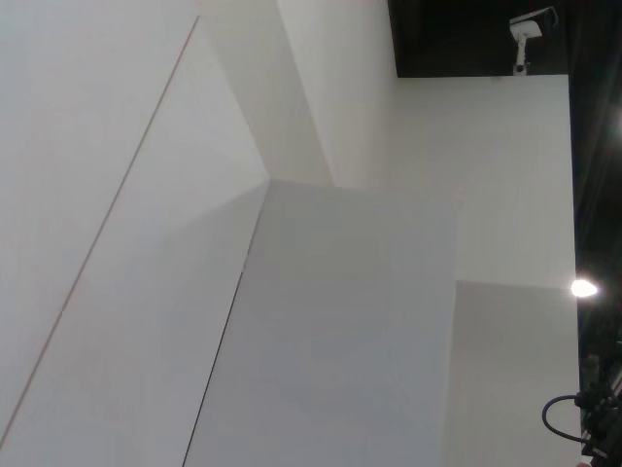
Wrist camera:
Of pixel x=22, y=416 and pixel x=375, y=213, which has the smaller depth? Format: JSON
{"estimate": "pixel x=22, y=416"}
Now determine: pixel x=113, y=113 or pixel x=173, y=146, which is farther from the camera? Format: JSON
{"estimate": "pixel x=173, y=146"}
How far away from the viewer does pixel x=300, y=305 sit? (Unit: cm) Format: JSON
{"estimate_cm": 103.5}
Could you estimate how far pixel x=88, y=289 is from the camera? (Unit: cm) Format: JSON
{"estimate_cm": 69.5}
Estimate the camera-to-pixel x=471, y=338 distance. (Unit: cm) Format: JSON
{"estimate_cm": 186.7}
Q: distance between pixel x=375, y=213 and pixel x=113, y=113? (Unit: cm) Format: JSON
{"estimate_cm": 55.3}
